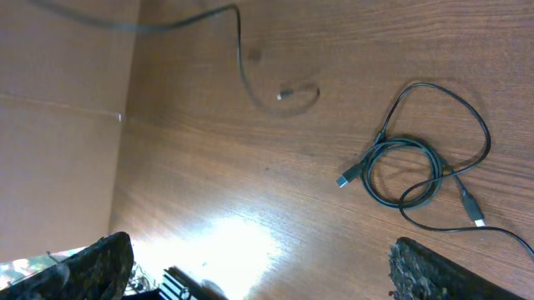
(1) Report the depth value at the small plug seen at (470, 203).
Solution: 11.3 inches
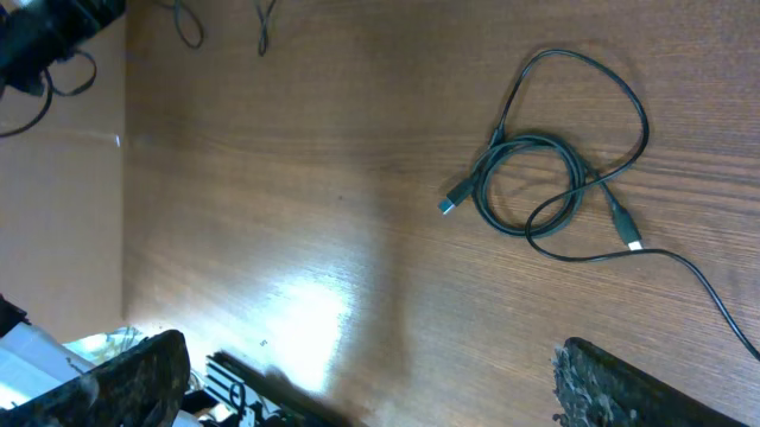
(2) Report the depth value at the small plug seen at (460, 193).
Solution: 13.9 inches
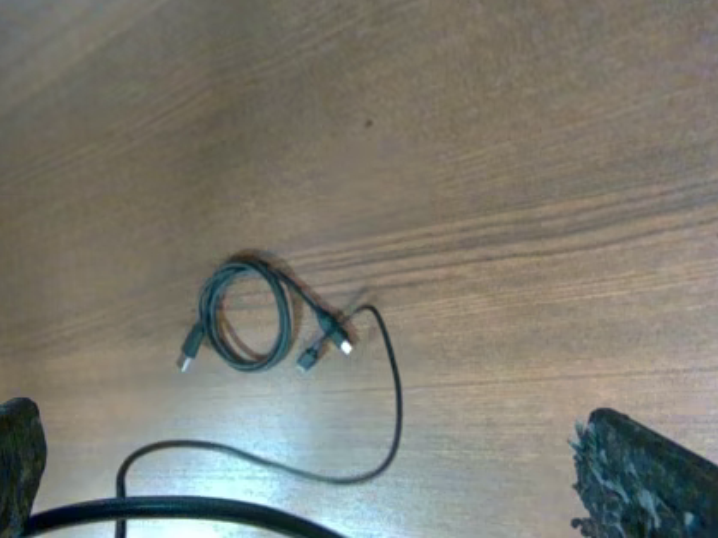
(3) Report the depth value at the small plug seen at (194, 340).
Solution: 18.1 inches
